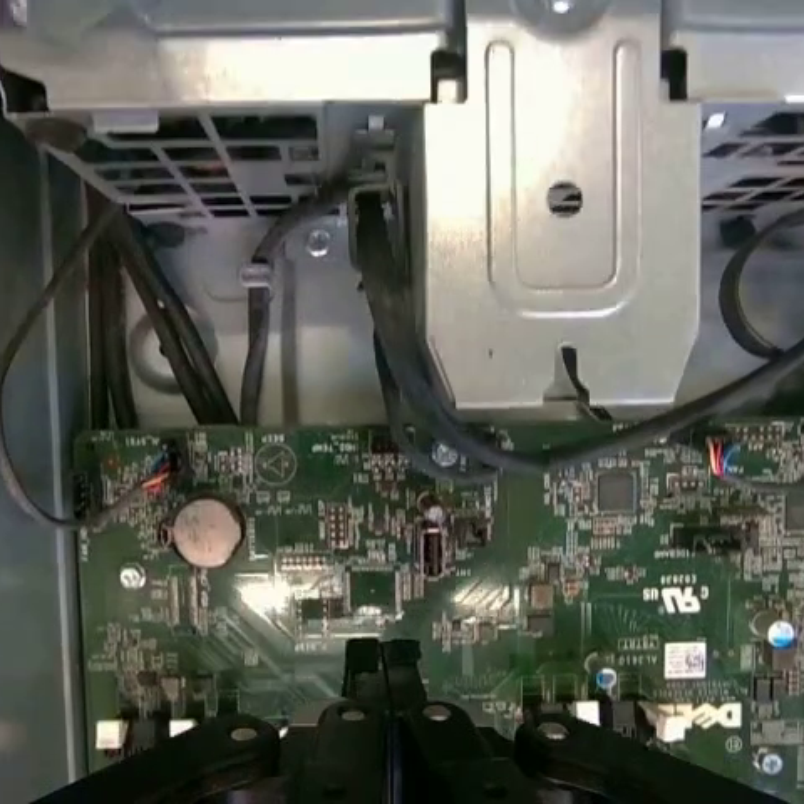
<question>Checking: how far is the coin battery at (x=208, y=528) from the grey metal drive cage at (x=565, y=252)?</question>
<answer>Approx. 12.7 cm</answer>
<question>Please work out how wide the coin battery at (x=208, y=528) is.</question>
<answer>Approx. 2.1 cm</answer>
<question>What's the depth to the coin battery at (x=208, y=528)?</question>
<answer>Approx. 19.3 cm</answer>
